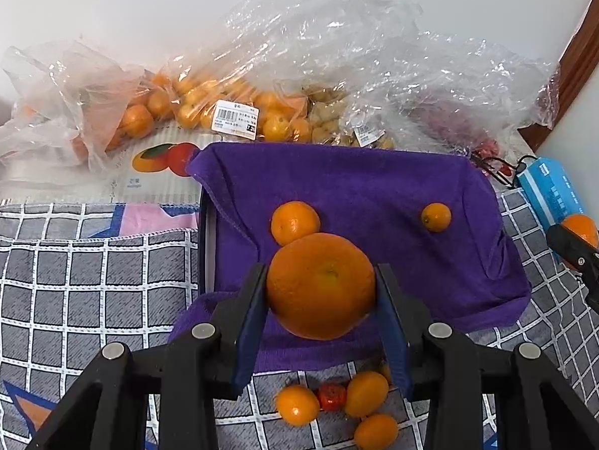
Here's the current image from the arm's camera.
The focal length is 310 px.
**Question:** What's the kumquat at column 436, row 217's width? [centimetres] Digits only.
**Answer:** 3.3

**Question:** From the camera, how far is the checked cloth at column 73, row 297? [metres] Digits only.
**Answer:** 0.200

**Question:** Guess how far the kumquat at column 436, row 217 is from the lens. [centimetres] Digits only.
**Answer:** 31.6

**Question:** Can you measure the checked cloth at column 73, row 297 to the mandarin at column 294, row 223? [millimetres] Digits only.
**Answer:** 218

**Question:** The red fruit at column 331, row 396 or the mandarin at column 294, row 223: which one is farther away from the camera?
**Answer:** mandarin

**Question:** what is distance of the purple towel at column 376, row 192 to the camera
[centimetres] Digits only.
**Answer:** 34.8

